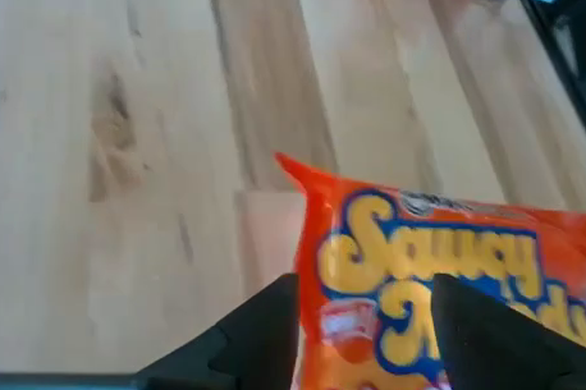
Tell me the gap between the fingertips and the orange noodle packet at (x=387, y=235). 0.022 m.
